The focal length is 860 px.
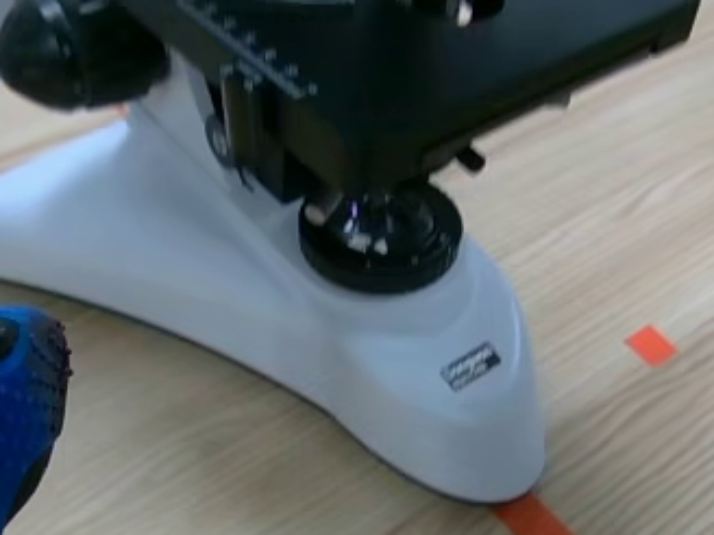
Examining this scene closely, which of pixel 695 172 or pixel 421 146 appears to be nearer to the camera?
pixel 421 146

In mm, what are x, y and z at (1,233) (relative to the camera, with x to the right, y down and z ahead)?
(-167, -16, 402)

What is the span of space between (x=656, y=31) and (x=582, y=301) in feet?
0.633

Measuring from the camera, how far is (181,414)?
37.4 cm

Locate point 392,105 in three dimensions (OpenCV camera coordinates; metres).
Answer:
(0.009, -0.042, 0.230)

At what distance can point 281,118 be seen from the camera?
0.243m

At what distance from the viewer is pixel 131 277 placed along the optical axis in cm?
38.1

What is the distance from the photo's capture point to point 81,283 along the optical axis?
1.297ft

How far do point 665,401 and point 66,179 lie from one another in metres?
0.298

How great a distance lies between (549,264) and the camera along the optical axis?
1.484 feet

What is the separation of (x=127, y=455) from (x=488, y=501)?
15.2cm

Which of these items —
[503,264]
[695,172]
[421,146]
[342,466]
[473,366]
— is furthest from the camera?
[695,172]

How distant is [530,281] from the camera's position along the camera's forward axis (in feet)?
1.455

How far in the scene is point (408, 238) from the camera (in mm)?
334

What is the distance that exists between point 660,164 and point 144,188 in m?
0.304

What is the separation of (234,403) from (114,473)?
0.060 metres

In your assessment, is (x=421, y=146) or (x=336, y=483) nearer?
(x=421, y=146)

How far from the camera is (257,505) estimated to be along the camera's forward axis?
34.2 cm

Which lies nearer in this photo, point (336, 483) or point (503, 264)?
point (336, 483)

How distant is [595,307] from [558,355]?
40mm

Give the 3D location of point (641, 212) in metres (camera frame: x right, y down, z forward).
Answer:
(0.159, -0.030, 0.486)

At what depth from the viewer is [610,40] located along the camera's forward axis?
25.3 centimetres

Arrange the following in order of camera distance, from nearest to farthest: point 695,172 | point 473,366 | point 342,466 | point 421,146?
point 421,146, point 473,366, point 342,466, point 695,172
